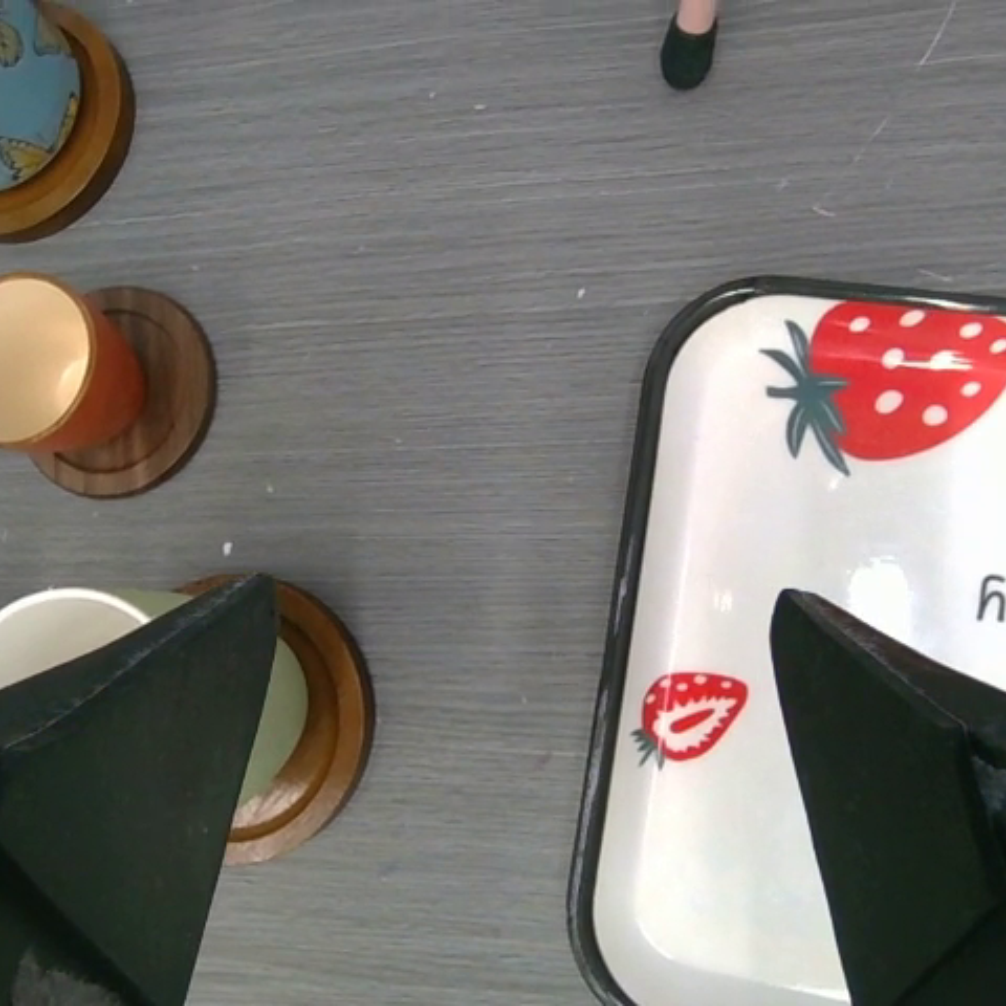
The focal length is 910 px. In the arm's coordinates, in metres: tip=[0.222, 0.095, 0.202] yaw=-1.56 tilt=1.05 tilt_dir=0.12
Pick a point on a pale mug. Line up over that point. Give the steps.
Pale mug: pixel (61, 623)
Going straight down, the gripper lands at: (619, 629)
Offset right in the picture ≈ -0.152 m
Offset up in the picture ≈ 0.000 m
Picture right, in the arm's axes = (cos(yaw), sin(yaw)) = (cos(-1.56), sin(-1.56)) = (0.011, -1.000)
Picture up, in the arm's axes = (-sin(yaw), cos(yaw)) = (1.000, 0.011)
Move = offset right * picture right + offset up * picture up = -0.152 * (0.011, -1.000) + 0.000 * (1.000, 0.011) = (-0.002, 0.152) m
Goal = tip + move = (0.222, 0.095) + (-0.002, 0.152) = (0.220, 0.247) m
Length of the move = sqrt((-0.002)^2 + 0.152^2) = 0.152 m
Lined up before moving (within 0.02 m)? 0.152 >= 0.02, so no
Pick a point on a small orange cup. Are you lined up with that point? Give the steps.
Small orange cup: pixel (30, 382)
Going straight down, the gripper lands at: (619, 629)
Offset right in the picture ≈ -0.202 m
Offset up in the picture ≈ 0.085 m
Picture right, in the arm's axes = (cos(yaw), sin(yaw)) = (cos(-1.56), sin(-1.56)) = (0.011, -1.000)
Picture up, in the arm's axes = (-sin(yaw), cos(yaw)) = (1.000, 0.011)
Move = offset right * picture right + offset up * picture up = -0.202 * (0.011, -1.000) + 0.085 * (1.000, 0.011) = (0.083, 0.203) m
Goal = tip + move = (0.222, 0.095) + (0.083, 0.203) = (0.305, 0.298) m
Length of the move = sqrt(0.083^2 + 0.203^2) = 0.219 m
Lined up (within 0.02 m)? 0.219 >= 0.02, so no
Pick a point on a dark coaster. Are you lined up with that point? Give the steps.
Dark coaster: pixel (283, 816)
Going straight down, the gripper lands at: (619, 629)
Offset right in the picture ≈ -0.126 m
Offset up in the picture ≈ -0.070 m
Picture right, in the arm's axes = (cos(yaw), sin(yaw)) = (cos(-1.56), sin(-1.56)) = (0.011, -1.000)
Picture up, in the arm's axes = (-sin(yaw), cos(yaw)) = (1.000, 0.011)
Move = offset right * picture right + offset up * picture up = -0.126 * (0.011, -1.000) + (-0.070) * (1.000, 0.011) = (-0.071, 0.125) m
Goal = tip + move = (0.222, 0.095) + (-0.071, 0.125) = (0.151, 0.220) m
Length of the move = sqrt((-0.071)^2 + 0.125^2) = 0.144 m
Lined up (within 0.02 m)? 0.144 >= 0.02, so no
